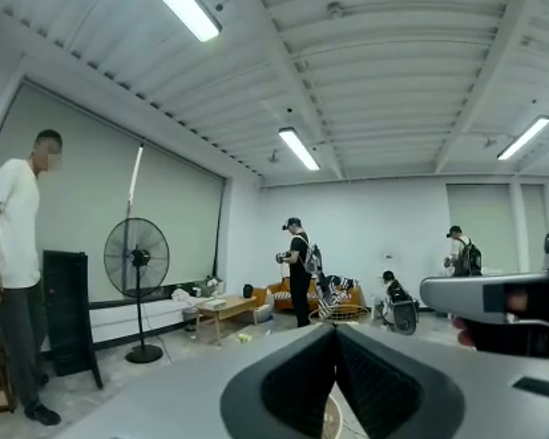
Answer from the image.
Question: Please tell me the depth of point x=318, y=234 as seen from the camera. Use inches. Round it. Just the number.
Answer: 157

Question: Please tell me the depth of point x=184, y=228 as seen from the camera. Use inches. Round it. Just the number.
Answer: 128

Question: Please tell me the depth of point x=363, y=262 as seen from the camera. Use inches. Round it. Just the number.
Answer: 137

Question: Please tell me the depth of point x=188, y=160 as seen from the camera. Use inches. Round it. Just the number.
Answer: 129

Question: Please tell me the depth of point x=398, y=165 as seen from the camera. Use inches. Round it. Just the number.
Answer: 131

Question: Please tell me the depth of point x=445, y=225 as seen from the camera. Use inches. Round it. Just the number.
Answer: 113

